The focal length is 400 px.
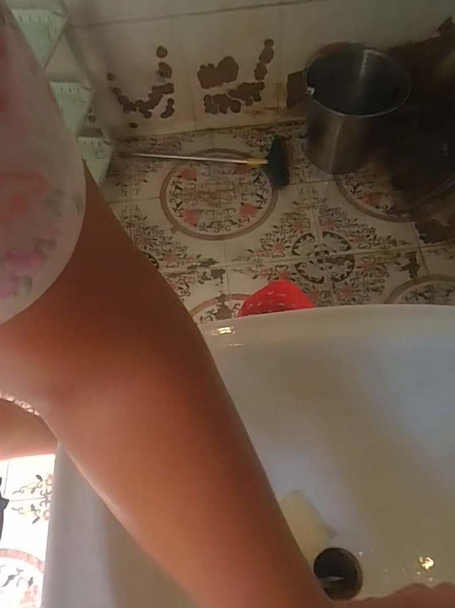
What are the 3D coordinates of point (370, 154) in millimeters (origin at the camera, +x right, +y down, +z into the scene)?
(491, -512, 1377)

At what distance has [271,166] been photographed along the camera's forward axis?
1.39 metres

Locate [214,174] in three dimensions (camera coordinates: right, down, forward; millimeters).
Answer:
(-44, -445, 1388)

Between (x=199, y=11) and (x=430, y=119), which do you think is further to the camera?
(x=430, y=119)

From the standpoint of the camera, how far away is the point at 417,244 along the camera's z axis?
1239 mm

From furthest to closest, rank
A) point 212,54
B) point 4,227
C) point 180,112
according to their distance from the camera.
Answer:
point 180,112, point 212,54, point 4,227

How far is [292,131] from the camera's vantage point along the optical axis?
1.50 meters

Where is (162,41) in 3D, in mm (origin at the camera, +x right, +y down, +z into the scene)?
(-188, -754, 1157)

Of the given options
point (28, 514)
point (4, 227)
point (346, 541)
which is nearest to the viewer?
point (4, 227)

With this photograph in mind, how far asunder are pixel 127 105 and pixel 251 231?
59.4cm

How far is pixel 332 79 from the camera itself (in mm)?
1296

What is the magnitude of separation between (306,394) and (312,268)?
856mm

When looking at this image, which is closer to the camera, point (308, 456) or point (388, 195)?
point (308, 456)

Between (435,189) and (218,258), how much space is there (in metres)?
0.78

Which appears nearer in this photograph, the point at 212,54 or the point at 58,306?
the point at 58,306

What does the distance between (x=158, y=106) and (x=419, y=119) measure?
0.91m

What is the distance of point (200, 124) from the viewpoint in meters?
1.45

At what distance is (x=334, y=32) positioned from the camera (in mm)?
1260

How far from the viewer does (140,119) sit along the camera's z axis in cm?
139.8

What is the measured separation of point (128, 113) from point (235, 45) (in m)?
0.41

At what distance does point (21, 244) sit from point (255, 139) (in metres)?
1.45

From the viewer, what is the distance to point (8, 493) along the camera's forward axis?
0.95 meters

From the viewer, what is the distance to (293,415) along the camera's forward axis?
418 millimetres
